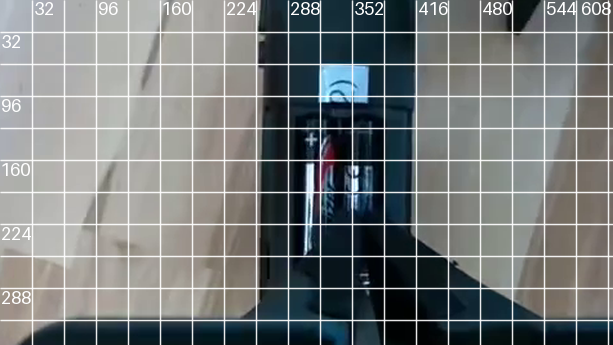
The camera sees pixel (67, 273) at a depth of 121 mm.
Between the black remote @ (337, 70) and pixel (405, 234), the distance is 40 mm.
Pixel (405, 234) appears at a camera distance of 90 mm.
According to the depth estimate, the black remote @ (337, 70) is 96 mm from the camera.
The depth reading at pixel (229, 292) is 116 mm.
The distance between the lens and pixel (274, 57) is 98 mm.
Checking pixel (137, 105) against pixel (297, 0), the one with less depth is pixel (297, 0).
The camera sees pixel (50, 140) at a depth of 120 mm.
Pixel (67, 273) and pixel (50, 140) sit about 38 mm from each other.
